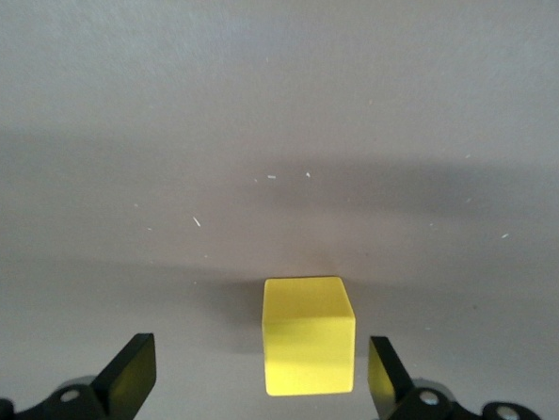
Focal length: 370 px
yellow block visible?
yep
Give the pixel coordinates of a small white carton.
I can't spot any small white carton.
